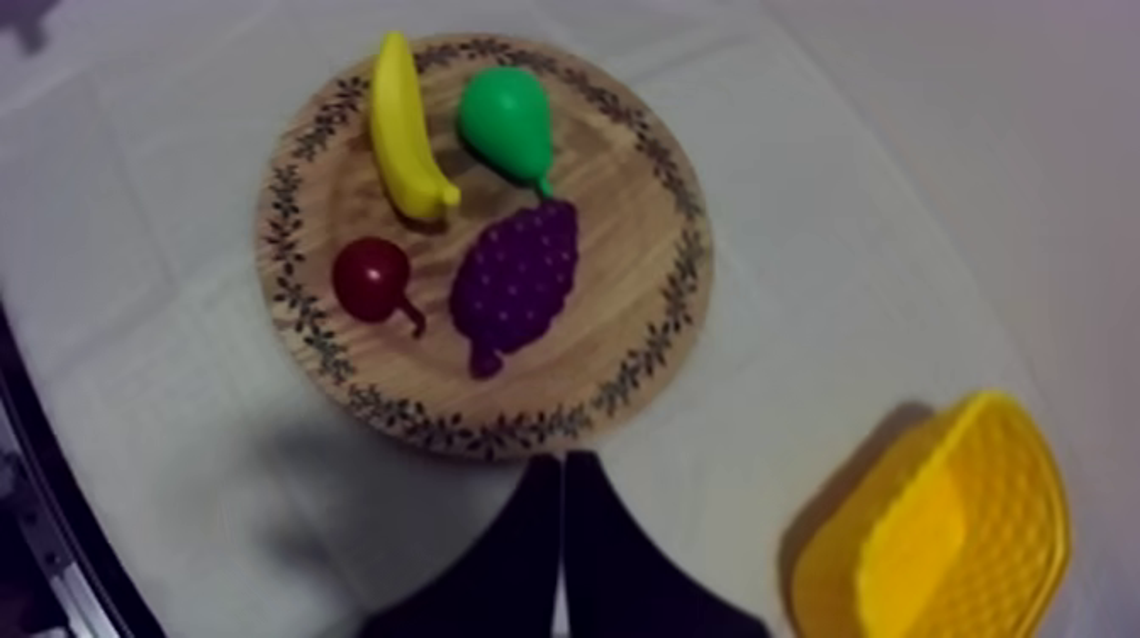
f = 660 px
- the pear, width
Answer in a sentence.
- It measures about 6.4cm.
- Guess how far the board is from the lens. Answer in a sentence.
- The camera is 47.3cm from the board.
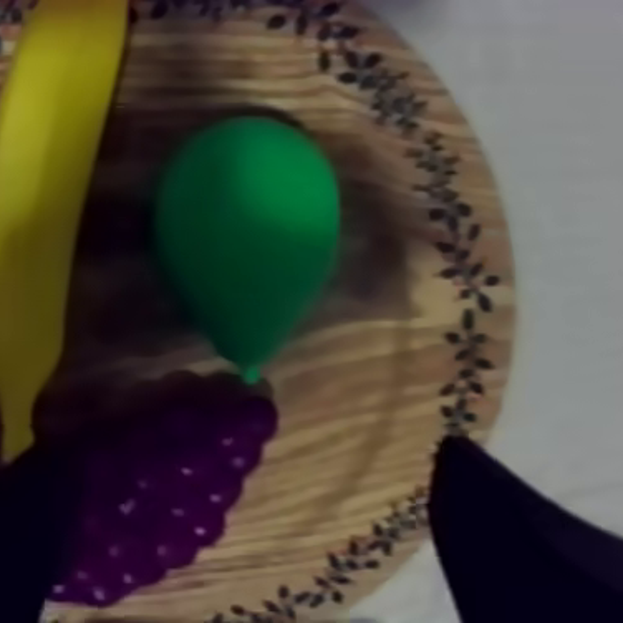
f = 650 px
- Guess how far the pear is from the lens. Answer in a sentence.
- The camera is 19.1cm from the pear.
